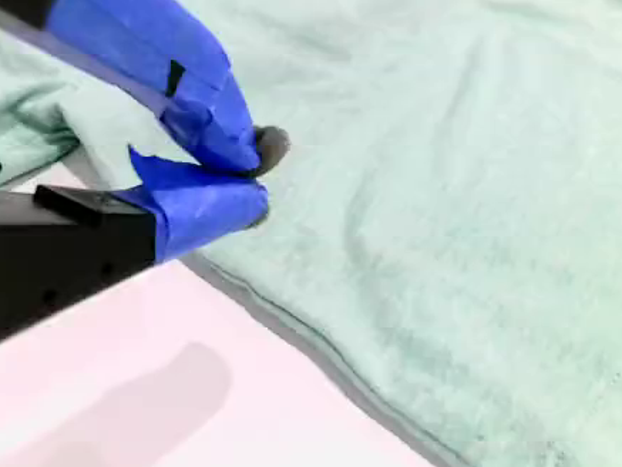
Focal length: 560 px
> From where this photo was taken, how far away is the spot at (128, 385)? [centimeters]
11.0 centimeters.
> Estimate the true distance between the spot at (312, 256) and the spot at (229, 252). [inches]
0.7 inches.
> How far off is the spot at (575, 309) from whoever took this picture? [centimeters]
11.4 centimeters.
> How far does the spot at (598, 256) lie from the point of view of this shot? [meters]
0.123 meters.
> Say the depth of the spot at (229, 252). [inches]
5.0 inches.
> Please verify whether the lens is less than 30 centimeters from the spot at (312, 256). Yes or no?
Yes.
